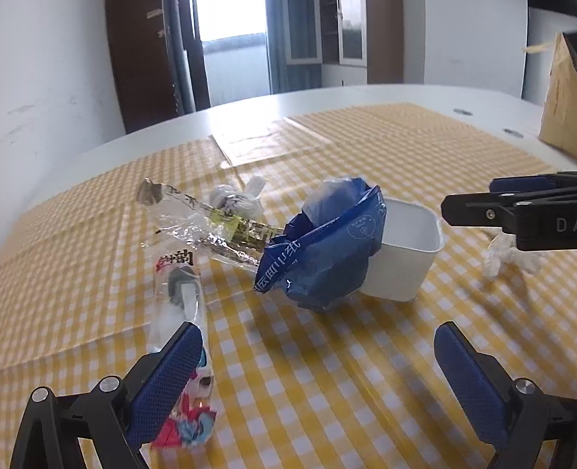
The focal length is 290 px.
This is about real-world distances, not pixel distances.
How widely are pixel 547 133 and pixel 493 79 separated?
2507 millimetres

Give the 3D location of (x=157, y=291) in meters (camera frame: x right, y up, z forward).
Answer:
(-0.129, -0.053, 0.258)

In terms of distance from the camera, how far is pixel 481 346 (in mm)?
176

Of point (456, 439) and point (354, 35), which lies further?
point (354, 35)

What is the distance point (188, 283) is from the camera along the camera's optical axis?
0.253 metres

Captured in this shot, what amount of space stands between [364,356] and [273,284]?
3.35 inches

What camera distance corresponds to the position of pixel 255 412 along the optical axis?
16.6 cm

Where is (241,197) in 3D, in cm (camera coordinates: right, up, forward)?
(-5.1, 4.0, 31.2)

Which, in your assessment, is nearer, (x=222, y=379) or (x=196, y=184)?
(x=222, y=379)

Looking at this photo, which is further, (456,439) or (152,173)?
(152,173)

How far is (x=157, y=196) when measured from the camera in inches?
9.50

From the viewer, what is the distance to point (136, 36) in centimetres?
157.3

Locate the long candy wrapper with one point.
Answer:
[167, 317]

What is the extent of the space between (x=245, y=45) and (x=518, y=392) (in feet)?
12.514

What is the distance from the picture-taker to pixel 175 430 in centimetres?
13.1

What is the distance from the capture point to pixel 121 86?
5.766 ft

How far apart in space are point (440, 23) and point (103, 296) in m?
2.792

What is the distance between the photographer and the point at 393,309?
0.222 m
